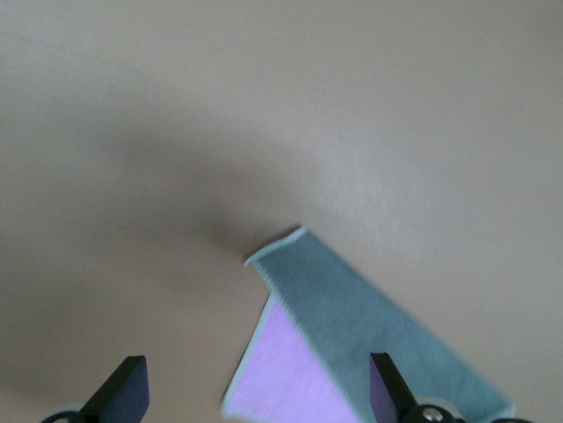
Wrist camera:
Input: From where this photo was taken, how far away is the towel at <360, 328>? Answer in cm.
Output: 30.9 cm.
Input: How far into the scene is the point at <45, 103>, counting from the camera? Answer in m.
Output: 0.291 m.
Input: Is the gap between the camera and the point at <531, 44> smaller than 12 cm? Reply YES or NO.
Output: NO.
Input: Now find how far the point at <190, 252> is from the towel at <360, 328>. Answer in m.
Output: 0.153 m.
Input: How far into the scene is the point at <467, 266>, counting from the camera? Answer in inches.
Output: 12.0 in.
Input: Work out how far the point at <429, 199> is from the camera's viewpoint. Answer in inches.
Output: 11.8 in.
